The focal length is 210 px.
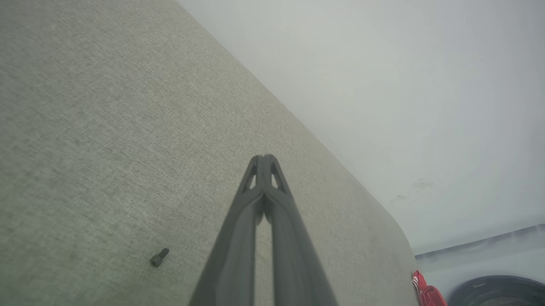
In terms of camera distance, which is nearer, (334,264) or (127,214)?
(127,214)

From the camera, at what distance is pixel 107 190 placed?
0.14 meters

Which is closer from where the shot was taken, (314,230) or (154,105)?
(154,105)

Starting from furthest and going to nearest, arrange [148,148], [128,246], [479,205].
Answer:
[479,205]
[148,148]
[128,246]

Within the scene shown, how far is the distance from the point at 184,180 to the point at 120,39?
16.2 centimetres

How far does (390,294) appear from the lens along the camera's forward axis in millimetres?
328

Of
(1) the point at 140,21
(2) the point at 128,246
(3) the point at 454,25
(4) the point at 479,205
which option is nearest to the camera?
(2) the point at 128,246

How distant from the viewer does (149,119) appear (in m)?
0.18

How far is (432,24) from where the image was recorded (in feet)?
1.60

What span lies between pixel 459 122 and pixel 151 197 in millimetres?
817

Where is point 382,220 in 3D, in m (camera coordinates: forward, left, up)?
(0.461, -0.243, -0.170)

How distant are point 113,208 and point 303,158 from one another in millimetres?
265

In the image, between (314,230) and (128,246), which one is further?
(314,230)

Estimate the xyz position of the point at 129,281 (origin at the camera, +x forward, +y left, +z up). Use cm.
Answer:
(12.4, 8.9, -8.5)

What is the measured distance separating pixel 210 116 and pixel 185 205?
0.11 metres

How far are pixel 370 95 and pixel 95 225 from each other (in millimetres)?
658

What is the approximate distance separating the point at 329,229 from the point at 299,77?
1.468 ft

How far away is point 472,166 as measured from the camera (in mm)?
710

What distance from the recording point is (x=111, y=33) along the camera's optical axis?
20.1cm

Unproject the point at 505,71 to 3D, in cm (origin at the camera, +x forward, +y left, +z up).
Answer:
(51.7, -61.3, 19.5)

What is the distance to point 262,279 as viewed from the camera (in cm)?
18.6

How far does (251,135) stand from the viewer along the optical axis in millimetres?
275

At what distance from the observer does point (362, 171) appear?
2.597 ft
